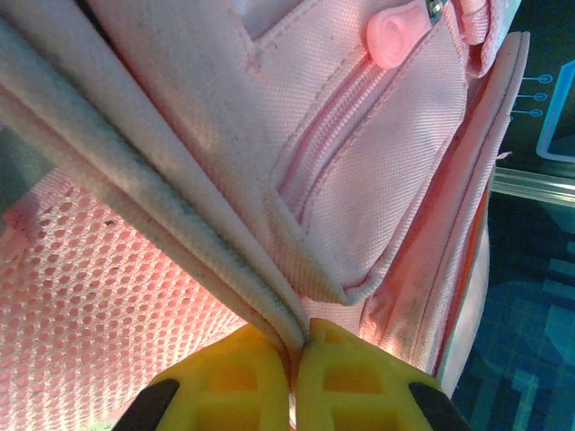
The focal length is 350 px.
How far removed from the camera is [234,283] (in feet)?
0.228

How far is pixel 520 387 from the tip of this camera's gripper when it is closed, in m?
0.677

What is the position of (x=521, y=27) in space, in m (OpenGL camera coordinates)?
(0.305, 0.245, -0.451)

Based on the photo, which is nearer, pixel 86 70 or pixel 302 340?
pixel 86 70

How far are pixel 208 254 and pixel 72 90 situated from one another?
35 mm

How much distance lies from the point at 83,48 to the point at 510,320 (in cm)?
75.5

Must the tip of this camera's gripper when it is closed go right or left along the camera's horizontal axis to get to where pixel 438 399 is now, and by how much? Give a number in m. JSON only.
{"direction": "right", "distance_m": 0.024}

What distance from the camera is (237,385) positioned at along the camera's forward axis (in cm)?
6.4

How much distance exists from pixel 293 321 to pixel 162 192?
0.038 meters

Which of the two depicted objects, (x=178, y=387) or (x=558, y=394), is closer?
(x=178, y=387)

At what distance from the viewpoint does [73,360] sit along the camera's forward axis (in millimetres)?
79

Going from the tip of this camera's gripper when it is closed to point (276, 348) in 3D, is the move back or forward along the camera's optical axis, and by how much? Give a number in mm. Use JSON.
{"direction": "back", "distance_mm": 19}

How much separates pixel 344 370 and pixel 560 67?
0.597m

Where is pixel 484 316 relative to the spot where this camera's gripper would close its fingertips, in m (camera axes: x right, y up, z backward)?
(0.368, -0.156, -0.555)

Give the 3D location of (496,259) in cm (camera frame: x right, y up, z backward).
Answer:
(41.0, -8.8, -68.1)

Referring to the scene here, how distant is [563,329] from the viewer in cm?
59.4

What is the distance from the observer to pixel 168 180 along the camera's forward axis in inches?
2.46

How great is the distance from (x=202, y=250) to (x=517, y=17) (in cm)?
55.4

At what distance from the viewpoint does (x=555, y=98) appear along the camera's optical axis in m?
0.524

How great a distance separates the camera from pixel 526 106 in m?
0.560

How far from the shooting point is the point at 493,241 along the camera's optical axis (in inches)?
27.41

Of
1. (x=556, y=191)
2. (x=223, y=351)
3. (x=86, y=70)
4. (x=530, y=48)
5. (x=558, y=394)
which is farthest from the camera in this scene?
(x=556, y=191)

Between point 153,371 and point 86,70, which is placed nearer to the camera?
point 86,70

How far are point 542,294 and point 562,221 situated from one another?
0.500 ft

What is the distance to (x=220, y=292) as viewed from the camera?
2.79 inches

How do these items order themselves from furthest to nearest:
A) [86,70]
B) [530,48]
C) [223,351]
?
1. [530,48]
2. [223,351]
3. [86,70]

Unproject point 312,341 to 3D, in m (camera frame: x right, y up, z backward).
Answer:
(0.006, -0.029, -0.079)
